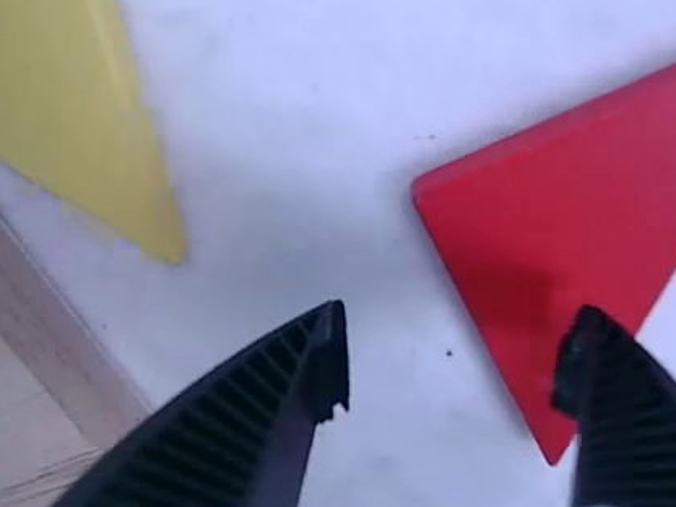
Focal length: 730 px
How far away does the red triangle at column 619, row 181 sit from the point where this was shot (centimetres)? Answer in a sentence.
From the lens, the red triangle at column 619, row 181 is about 12.2 centimetres away.
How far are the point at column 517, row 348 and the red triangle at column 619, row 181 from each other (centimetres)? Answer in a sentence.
A string stretched from the point at column 517, row 348 to the red triangle at column 619, row 181 would measure 3.9 centimetres.
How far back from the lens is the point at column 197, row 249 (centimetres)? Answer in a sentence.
Seen from the camera, the point at column 197, row 249 lies at a depth of 14.4 centimetres.
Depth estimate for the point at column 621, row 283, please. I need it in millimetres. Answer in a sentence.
The distance from the camera to the point at column 621, row 283 is 133 millimetres.
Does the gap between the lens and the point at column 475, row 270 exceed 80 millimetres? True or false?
true
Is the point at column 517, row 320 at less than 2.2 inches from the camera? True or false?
false
